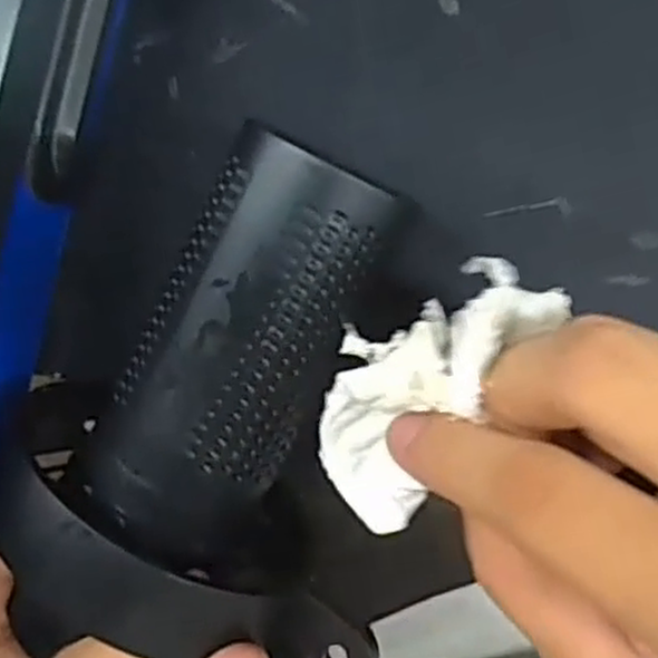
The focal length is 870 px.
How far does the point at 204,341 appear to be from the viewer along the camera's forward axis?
0.726ft

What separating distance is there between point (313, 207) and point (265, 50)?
0.086 meters

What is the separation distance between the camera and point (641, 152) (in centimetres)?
27.0

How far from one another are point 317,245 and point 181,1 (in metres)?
0.115

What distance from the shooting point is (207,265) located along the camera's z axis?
0.223 m

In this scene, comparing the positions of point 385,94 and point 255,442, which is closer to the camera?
point 255,442

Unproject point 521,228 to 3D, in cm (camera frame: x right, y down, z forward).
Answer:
(5.8, -3.1, 26.9)

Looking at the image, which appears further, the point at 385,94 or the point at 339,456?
the point at 385,94

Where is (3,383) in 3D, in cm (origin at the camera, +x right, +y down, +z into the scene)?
(-9.9, 1.6, 25.7)

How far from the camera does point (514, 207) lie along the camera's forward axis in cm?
27.0

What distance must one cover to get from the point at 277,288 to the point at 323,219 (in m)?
0.021

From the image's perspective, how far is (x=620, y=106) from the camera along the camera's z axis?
0.884 ft

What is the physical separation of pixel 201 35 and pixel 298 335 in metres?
0.115

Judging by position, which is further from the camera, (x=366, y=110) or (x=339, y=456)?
(x=366, y=110)

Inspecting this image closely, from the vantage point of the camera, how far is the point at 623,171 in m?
0.270

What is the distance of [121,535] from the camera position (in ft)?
0.774

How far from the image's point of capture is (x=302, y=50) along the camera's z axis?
0.890 ft

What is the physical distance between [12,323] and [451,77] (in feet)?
0.509

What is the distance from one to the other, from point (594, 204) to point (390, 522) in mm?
120

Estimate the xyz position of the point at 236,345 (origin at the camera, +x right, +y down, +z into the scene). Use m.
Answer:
(-0.024, 0.004, 0.220)

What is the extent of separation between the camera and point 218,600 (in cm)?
22.7
